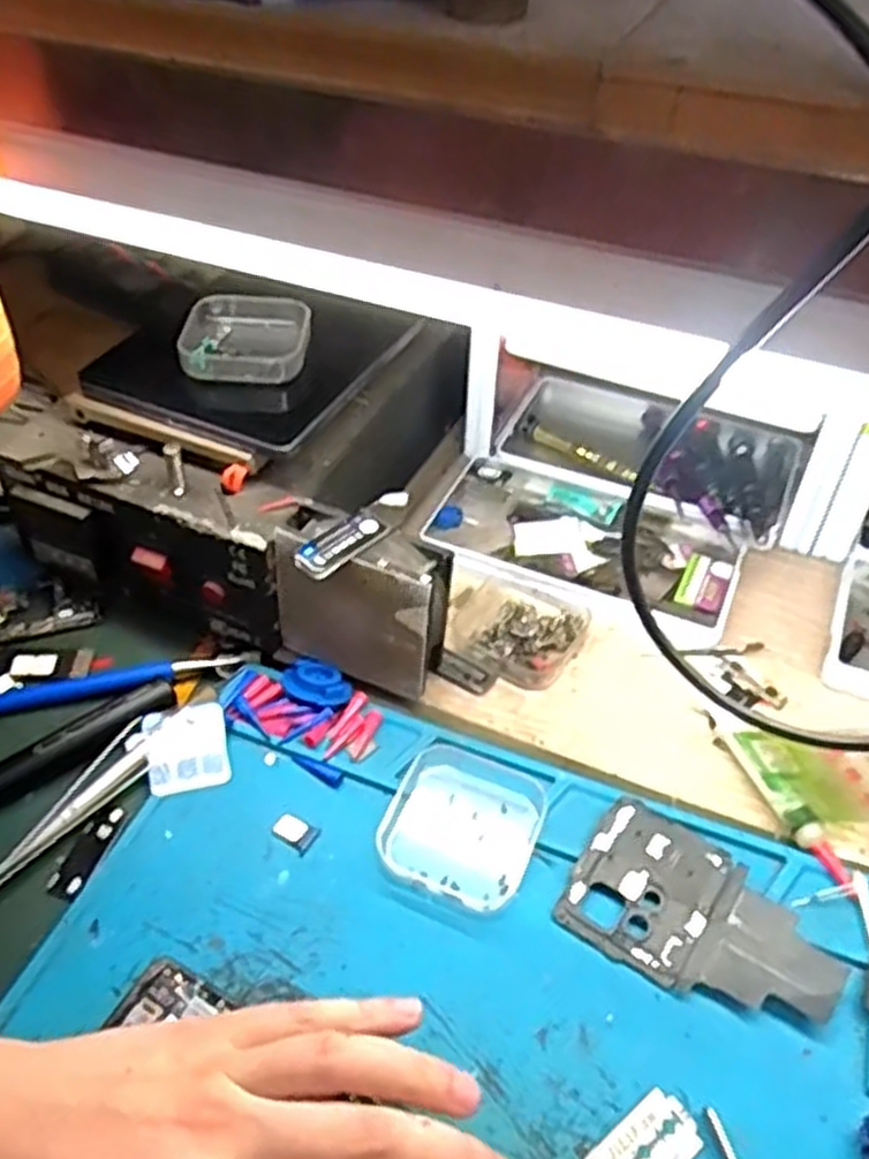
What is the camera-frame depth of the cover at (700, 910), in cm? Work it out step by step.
Edge pixels: (579, 856), (839, 1001)
True size across the view ≈ 12.2 cm
Apparent size = √((839 - 579)² + (1001 - 856)²) = 298 px
Focal length ≈ 910 px
Depth = focal length · true size / apparent size = 910 · 12.2 / 298 = 37.3 cm
